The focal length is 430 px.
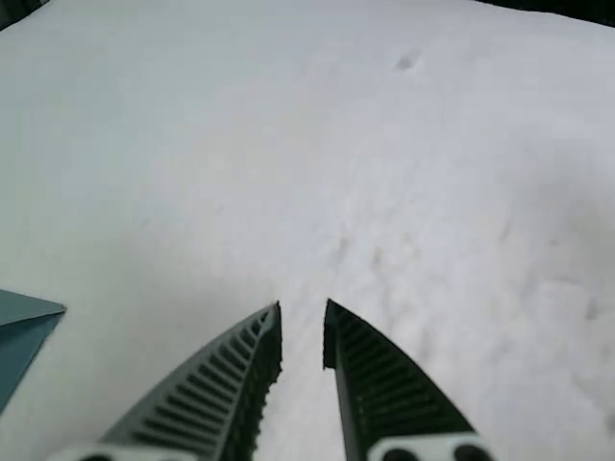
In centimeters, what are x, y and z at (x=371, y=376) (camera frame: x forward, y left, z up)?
(9.9, -1.4, -3.3)

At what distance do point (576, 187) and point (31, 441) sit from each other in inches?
12.63

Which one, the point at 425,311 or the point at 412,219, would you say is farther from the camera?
the point at 412,219

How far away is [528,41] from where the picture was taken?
0.356 meters

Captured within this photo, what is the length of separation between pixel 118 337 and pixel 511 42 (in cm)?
36.1

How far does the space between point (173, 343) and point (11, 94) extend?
0.267 metres

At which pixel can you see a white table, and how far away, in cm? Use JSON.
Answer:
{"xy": [172, 144], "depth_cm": 30.3}

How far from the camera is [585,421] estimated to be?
19.0 centimetres

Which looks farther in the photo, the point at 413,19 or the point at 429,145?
the point at 413,19

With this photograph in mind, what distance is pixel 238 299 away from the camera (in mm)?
232

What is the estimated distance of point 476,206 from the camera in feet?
0.855

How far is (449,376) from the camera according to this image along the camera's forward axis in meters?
0.204

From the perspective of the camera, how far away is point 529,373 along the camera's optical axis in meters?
0.203

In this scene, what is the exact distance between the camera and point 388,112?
313 mm

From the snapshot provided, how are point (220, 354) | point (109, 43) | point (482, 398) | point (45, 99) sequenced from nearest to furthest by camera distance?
point (220, 354), point (482, 398), point (45, 99), point (109, 43)

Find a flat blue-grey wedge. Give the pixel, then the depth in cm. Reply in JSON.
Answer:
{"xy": [18, 326], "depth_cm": 22.5}

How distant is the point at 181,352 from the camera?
0.217m

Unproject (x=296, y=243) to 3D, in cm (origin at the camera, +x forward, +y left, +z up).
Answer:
(25.1, 0.7, -0.7)

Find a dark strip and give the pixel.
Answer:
(568, 9)

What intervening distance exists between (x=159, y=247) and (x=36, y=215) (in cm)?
8.7
